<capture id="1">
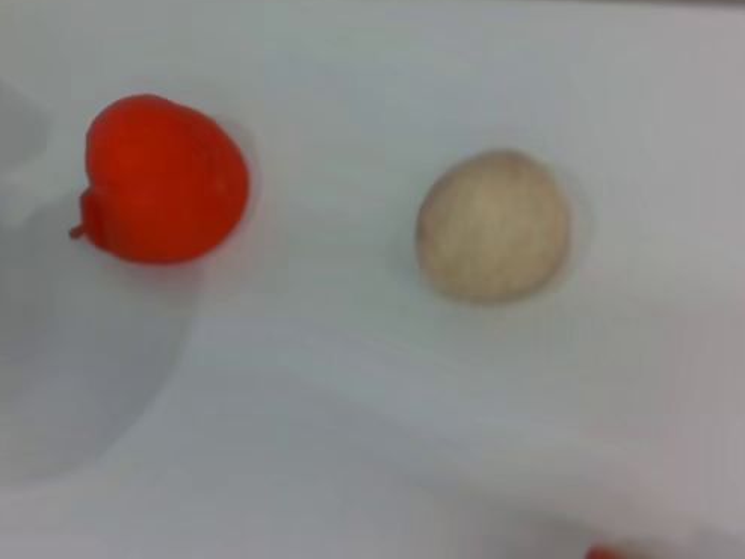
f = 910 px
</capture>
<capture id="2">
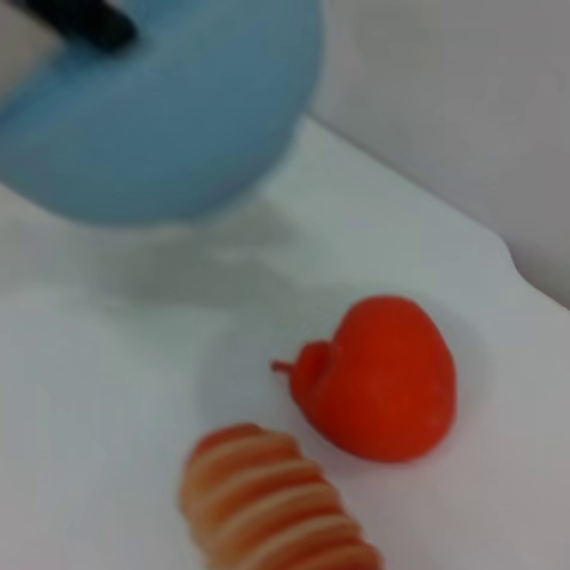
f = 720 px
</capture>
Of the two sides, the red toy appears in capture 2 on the right.
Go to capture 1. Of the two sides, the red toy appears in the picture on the left.
